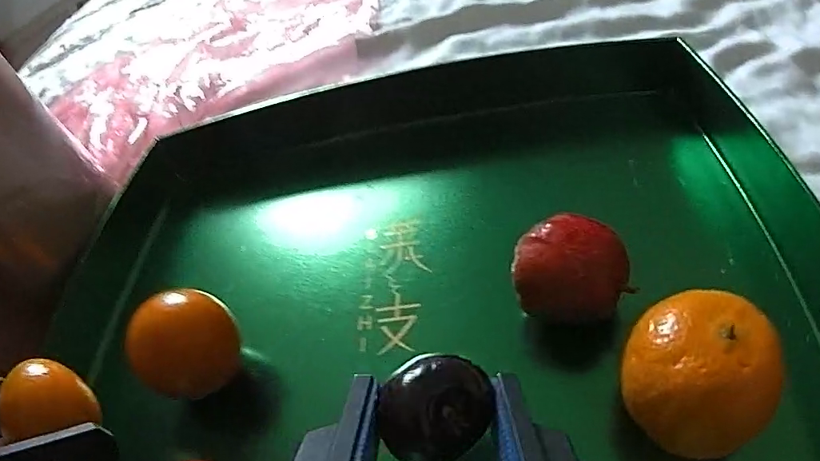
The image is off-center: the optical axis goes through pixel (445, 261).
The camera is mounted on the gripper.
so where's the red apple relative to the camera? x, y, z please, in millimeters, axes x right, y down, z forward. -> (40, 3, 139)
